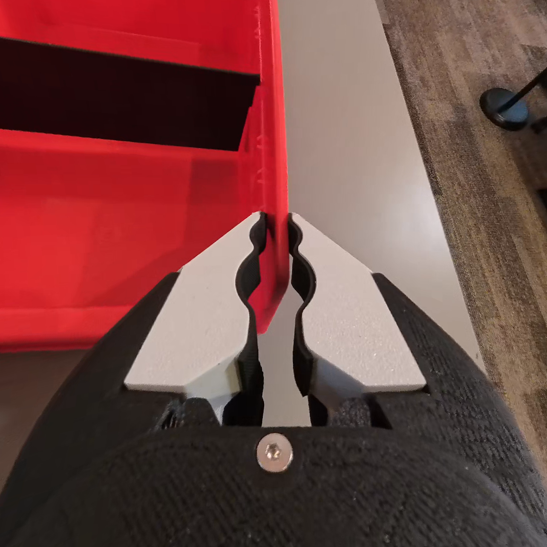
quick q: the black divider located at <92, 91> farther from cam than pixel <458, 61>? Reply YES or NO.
NO

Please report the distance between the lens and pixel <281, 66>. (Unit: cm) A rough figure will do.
15 cm

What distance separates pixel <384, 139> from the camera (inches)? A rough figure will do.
11 in

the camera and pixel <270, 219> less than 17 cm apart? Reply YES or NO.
YES

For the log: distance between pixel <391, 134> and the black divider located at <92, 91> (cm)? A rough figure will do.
26 cm

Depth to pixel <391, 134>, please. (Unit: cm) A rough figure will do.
29 cm

